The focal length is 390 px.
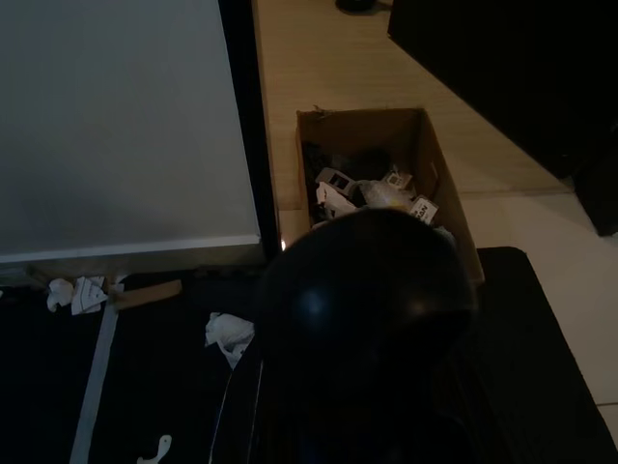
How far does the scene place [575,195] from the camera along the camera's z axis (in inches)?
36.95

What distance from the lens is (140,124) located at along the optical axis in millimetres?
489

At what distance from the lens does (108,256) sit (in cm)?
72.5

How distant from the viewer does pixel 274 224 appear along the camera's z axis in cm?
70.4

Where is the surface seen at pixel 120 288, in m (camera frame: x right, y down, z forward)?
(-0.370, 0.120, 0.763)

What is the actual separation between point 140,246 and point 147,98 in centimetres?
34.9

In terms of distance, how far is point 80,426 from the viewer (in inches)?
24.67

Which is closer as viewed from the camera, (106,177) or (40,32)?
(40,32)

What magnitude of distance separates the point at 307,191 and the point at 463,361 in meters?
0.739

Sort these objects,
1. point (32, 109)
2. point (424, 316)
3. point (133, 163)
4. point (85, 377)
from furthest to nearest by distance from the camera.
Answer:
1. point (85, 377)
2. point (133, 163)
3. point (32, 109)
4. point (424, 316)

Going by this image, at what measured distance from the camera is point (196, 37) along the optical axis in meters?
0.401

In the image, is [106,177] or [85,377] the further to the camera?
[85,377]

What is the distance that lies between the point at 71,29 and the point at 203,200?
302 millimetres

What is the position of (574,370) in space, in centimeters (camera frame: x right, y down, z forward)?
(48.2, 25.7, 69.2)

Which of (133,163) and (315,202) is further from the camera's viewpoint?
(315,202)

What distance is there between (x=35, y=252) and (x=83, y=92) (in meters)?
0.413

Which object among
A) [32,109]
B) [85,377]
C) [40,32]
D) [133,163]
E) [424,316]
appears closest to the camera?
[424,316]

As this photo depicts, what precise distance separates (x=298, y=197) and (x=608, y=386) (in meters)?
0.696

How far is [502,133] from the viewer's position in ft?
3.449

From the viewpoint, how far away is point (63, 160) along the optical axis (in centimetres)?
52.9

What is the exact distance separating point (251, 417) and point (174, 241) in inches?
27.55

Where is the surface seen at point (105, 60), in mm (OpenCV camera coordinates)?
(-216, -179, 412)

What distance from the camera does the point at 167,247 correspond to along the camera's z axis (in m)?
0.725
